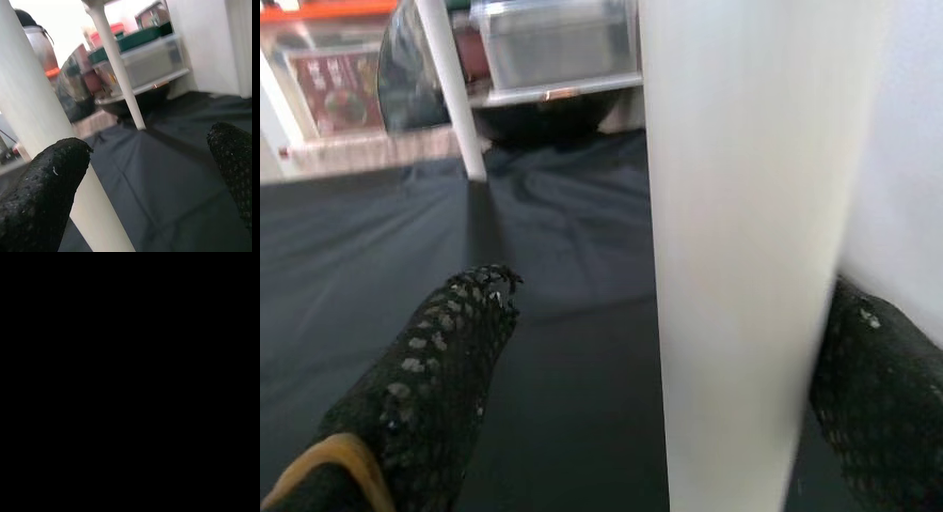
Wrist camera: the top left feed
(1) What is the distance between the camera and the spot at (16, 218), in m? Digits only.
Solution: 0.057
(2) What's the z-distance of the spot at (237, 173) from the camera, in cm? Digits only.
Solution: 7.5
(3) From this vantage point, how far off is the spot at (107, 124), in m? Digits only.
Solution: 1.114
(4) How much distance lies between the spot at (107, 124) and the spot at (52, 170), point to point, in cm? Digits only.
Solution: 104.4
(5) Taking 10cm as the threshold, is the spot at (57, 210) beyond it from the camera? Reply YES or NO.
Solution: NO
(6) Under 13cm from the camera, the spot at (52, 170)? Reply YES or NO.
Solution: YES
